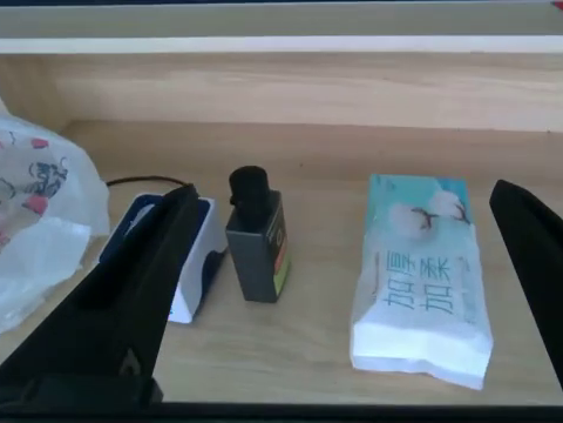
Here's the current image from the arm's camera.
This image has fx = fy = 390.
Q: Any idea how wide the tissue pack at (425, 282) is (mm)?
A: My estimate is 106 mm.
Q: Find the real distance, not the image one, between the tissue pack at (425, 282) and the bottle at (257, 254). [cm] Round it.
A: Roughly 15 cm in a straight line.
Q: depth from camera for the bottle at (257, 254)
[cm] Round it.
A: 34 cm or so.
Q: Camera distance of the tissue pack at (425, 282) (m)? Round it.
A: Roughly 0.33 m.
